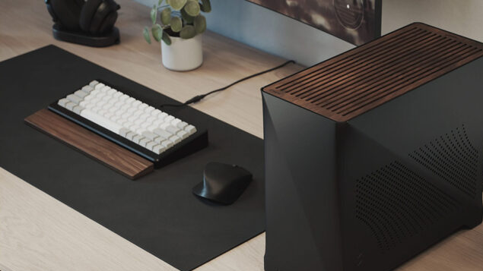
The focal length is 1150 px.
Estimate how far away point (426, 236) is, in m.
1.840
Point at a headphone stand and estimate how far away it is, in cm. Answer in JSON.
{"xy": [86, 37], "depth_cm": 246.3}
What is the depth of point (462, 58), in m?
1.793
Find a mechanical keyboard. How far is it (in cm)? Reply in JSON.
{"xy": [131, 123], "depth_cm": 211.0}
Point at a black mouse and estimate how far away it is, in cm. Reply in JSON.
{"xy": [223, 183], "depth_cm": 194.7}
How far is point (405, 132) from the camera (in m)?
1.718
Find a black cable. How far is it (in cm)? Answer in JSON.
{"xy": [229, 86], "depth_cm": 232.6}
